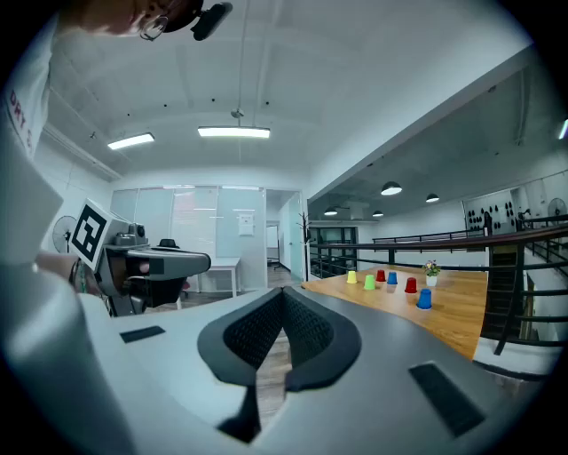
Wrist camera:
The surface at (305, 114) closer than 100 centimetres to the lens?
no
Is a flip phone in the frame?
no
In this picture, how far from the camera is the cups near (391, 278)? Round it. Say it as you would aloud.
seventy centimetres
